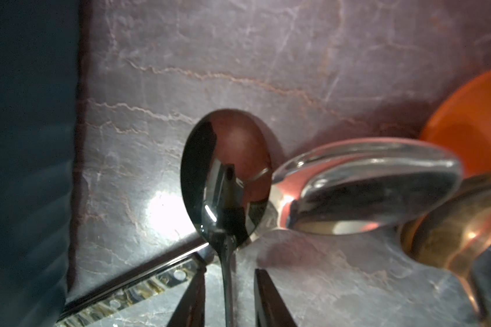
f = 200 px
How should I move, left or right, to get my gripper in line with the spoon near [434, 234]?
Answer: Right.
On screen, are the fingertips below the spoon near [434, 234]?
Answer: Yes.
